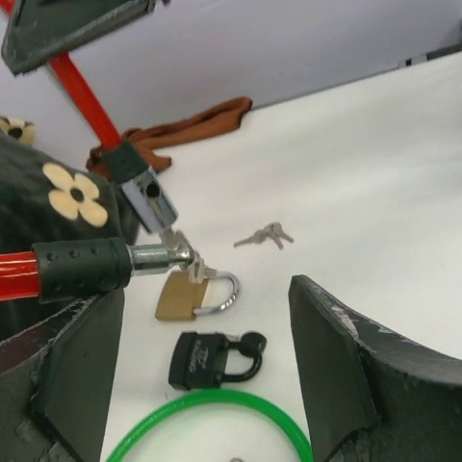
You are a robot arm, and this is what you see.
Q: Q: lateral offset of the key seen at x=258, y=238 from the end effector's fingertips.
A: 60 mm to the right.
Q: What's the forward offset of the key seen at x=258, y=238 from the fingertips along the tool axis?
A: About 237 mm.
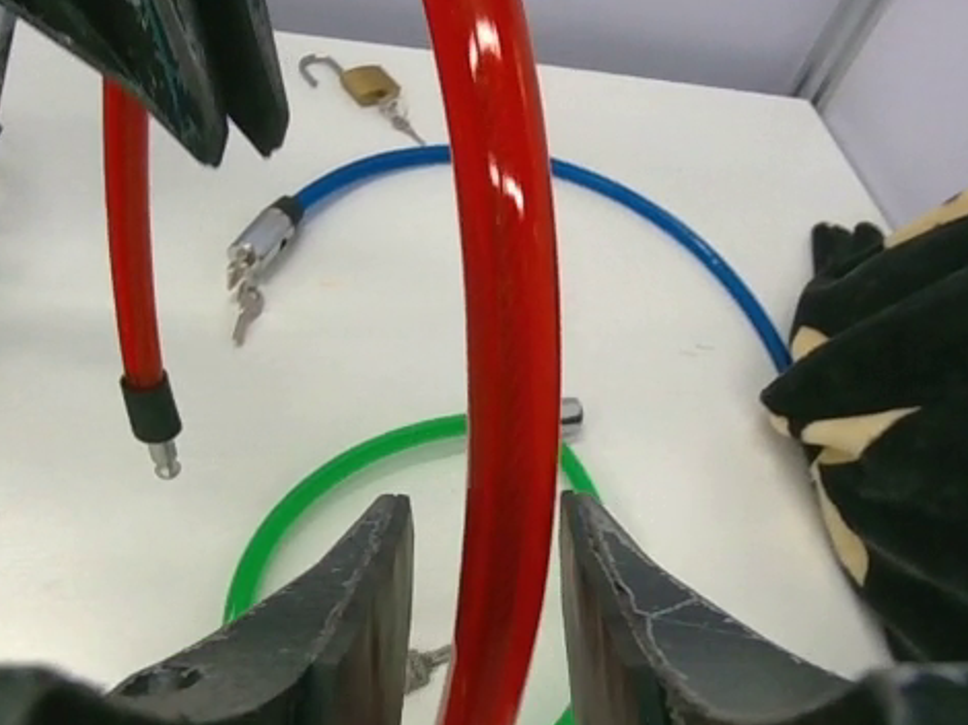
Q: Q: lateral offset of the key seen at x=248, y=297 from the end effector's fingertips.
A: 147 mm to the left.
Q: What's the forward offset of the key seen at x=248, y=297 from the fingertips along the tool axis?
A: About 308 mm.
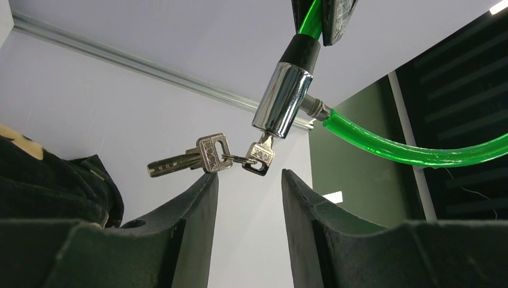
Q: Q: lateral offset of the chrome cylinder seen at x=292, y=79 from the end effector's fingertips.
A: 22 mm to the right.
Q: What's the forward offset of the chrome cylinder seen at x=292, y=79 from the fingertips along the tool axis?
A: About 29 mm.
